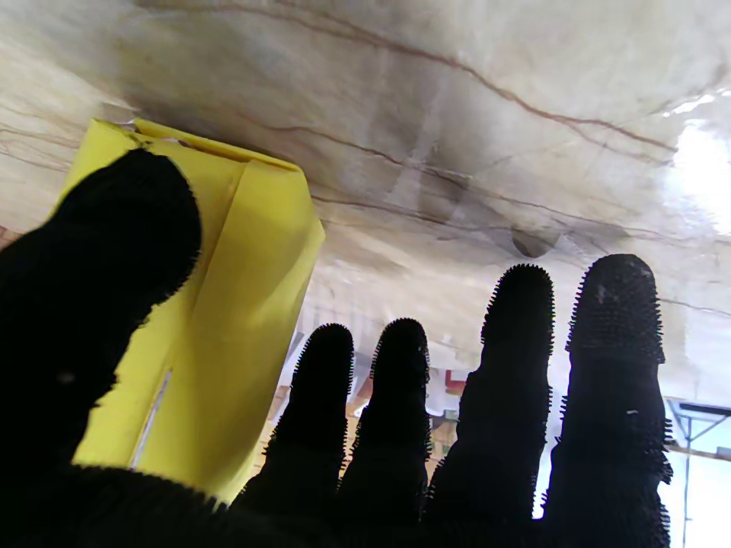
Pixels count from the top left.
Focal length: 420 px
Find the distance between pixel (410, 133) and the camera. 9.0 centimetres
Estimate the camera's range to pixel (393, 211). 12.7 centimetres
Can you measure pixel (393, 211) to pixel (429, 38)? 6.3 centimetres
